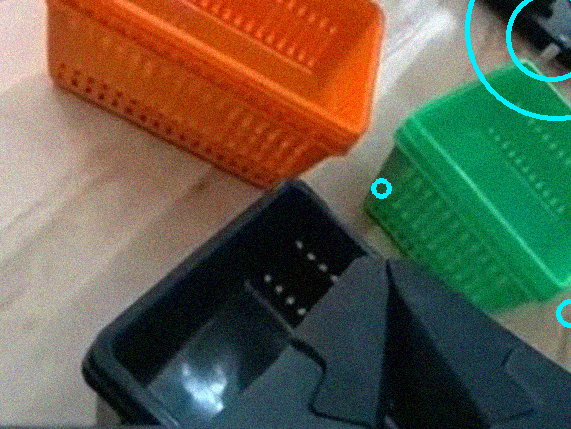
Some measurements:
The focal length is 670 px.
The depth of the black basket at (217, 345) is 29 cm.
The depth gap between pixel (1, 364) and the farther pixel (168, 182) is 8 cm.
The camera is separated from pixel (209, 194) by 34 cm.
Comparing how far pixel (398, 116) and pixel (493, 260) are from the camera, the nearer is pixel (493, 260).
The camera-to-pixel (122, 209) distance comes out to 31 cm.
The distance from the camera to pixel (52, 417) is 25 cm.
